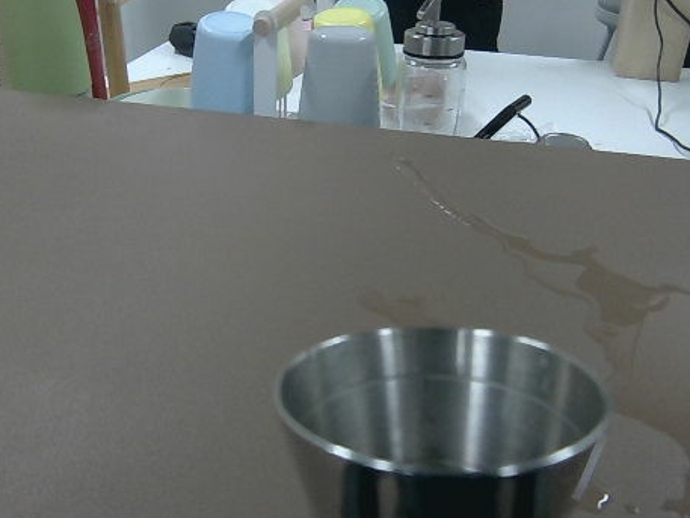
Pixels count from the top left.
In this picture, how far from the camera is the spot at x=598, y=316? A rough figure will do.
About 39 cm.
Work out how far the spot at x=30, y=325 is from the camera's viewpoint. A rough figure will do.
About 40 cm.
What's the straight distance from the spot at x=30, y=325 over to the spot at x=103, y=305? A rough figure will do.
About 4 cm.
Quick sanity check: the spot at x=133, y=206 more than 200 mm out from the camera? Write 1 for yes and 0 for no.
1
